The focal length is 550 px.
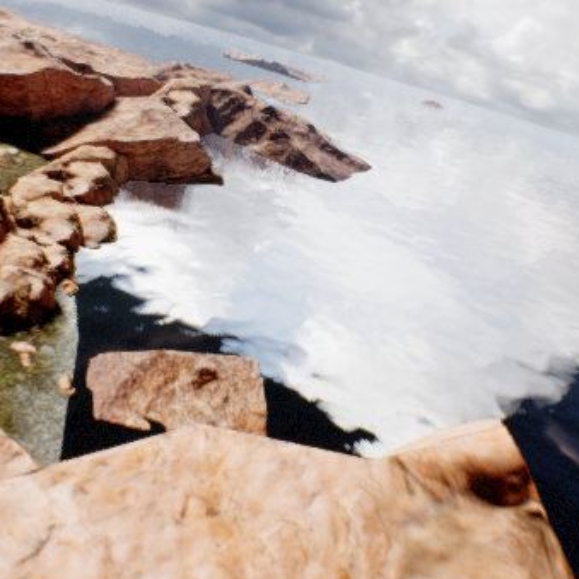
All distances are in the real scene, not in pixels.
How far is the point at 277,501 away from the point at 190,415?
30421 millimetres

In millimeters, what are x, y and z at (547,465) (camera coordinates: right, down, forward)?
(21147, 13932, 49102)

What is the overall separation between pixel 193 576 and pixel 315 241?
68.7 m

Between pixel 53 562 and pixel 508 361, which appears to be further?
pixel 508 361

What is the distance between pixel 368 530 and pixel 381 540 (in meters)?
0.31

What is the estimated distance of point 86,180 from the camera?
214 feet

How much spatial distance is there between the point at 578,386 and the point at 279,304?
3338cm

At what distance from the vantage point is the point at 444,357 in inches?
2347

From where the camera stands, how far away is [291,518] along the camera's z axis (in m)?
11.3

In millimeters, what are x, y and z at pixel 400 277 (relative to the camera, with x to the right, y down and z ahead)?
(14833, -2063, 74935)

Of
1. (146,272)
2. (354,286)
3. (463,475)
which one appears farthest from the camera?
(354,286)

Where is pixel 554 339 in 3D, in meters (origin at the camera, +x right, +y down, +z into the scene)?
(33.02, 5.60, 71.71)

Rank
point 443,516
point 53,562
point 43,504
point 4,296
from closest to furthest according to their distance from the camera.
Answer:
1. point 53,562
2. point 43,504
3. point 443,516
4. point 4,296

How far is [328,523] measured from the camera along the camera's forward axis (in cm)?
1140

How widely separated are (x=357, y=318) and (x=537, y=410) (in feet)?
62.4

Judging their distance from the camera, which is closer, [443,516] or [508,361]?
[443,516]

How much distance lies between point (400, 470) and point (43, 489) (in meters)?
7.37

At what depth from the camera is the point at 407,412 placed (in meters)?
49.6

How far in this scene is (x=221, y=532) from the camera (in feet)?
35.5

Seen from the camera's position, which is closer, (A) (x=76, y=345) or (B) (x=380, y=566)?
(B) (x=380, y=566)

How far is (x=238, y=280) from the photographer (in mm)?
61053

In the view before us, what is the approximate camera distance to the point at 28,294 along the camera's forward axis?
42774 millimetres

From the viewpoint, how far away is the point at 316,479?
1223 centimetres
